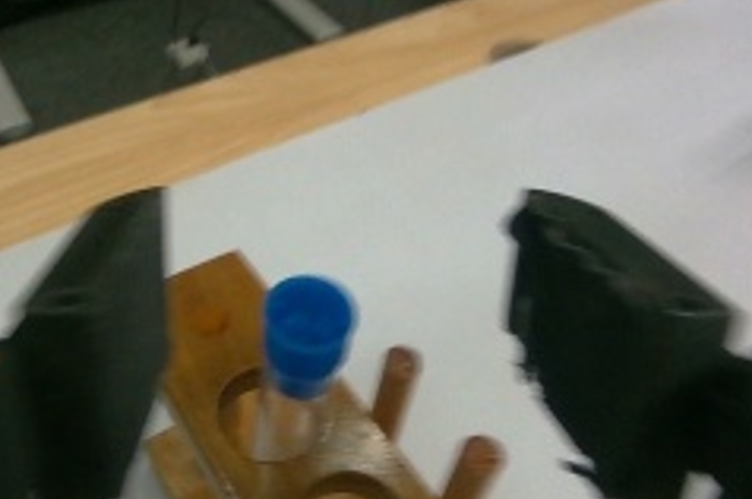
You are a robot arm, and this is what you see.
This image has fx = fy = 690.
Whats the length of the blue cap
(Unit: cm) Return JSON.
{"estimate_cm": 2.1}
Would a 3cm slot accommodate the blue cap widthwise? Return JSON.
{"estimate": true}
how far away is the blue cap from the camera in this shot
(Unit: cm) Return JSON.
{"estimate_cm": 12.0}
